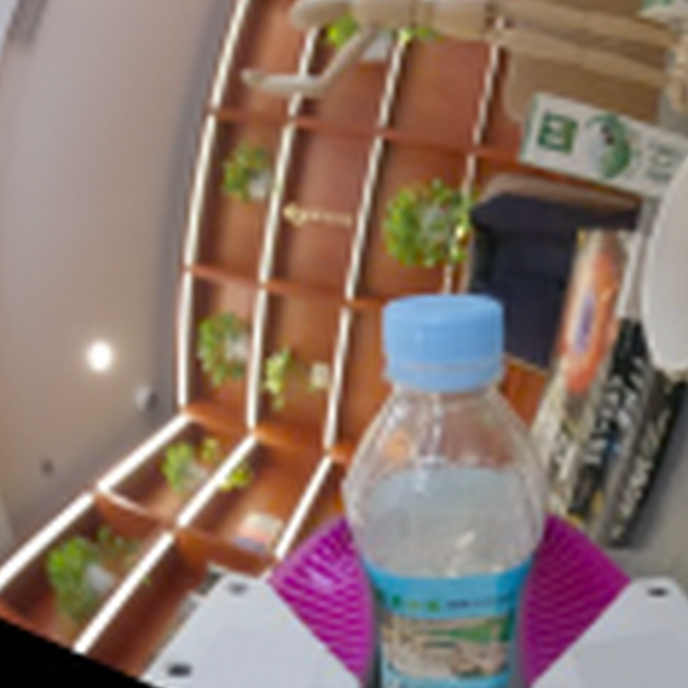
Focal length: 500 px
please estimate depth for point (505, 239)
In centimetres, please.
89.9 centimetres
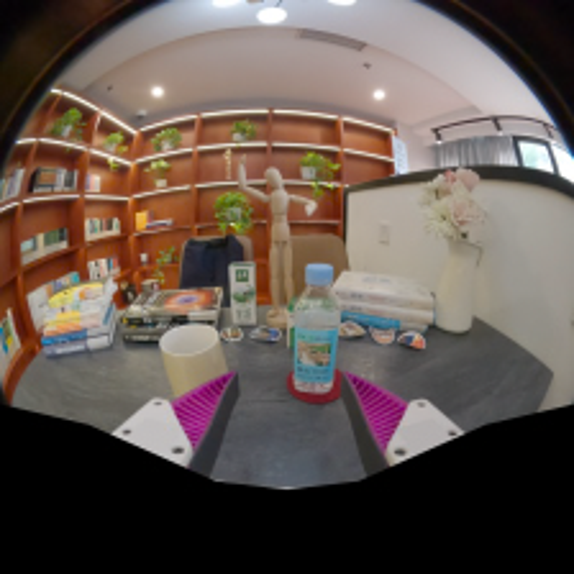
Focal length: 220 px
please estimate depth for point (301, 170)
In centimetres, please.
217.0 centimetres
